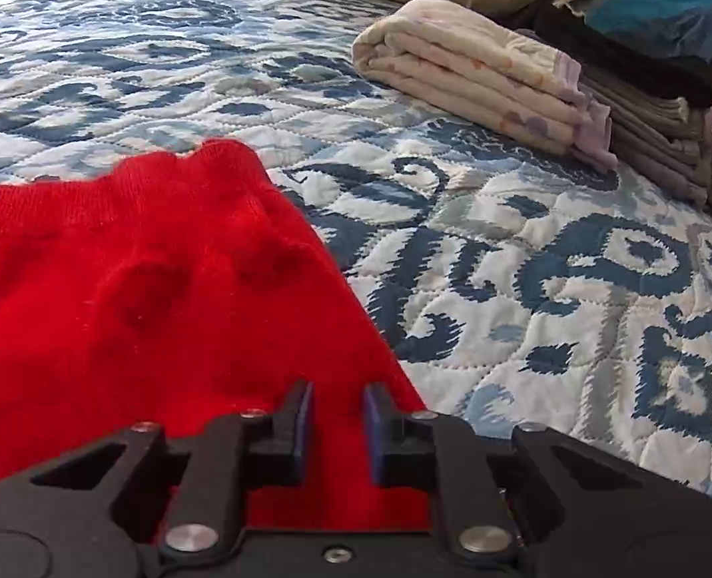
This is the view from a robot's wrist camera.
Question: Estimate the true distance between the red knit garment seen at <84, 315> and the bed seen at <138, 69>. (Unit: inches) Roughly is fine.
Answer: 11 inches

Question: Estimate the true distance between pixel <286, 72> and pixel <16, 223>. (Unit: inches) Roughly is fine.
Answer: 11 inches

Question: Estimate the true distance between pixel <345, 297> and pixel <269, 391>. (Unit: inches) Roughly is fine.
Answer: 2 inches

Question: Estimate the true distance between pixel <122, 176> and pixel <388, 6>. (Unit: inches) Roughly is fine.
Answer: 26 inches

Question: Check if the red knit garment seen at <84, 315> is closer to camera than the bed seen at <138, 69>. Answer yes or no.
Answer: yes

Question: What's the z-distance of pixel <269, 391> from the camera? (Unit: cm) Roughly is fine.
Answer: 15 centimeters

